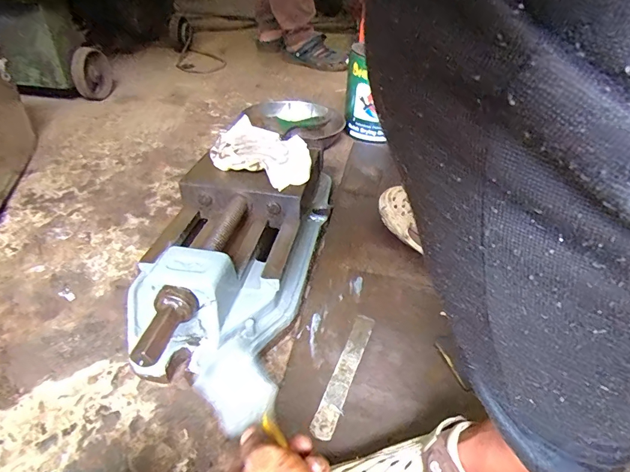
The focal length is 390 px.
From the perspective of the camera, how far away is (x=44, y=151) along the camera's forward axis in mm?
953

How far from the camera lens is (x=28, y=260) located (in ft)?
2.093

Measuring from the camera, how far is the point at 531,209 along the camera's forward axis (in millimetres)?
202

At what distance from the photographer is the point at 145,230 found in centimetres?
69.5

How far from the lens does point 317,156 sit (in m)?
0.664

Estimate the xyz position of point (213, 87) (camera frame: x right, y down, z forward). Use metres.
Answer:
(-0.332, -0.494, 1.326)

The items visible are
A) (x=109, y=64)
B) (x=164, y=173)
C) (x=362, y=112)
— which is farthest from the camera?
(x=109, y=64)

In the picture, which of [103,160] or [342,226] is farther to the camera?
[103,160]

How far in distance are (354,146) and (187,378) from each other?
68.4cm

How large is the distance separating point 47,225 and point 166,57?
3.580 ft

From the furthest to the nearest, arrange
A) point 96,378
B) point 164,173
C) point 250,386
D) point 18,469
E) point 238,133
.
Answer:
point 164,173
point 238,133
point 96,378
point 18,469
point 250,386

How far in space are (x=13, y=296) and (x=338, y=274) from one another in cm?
45.2

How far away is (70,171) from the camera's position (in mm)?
890

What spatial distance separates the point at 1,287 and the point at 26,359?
15.8 cm

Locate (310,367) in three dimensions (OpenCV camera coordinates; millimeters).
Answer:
(-4, 153, 454)

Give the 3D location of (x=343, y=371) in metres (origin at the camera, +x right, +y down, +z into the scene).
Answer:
(0.034, 0.157, 0.447)

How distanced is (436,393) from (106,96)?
1282 mm

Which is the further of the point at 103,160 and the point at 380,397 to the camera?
the point at 103,160

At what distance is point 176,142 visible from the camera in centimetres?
97.6

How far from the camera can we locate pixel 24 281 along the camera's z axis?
59.6 cm

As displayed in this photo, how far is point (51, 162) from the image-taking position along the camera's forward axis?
0.923 metres

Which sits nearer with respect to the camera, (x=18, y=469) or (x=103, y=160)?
(x=18, y=469)

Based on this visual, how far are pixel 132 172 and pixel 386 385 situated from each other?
700mm
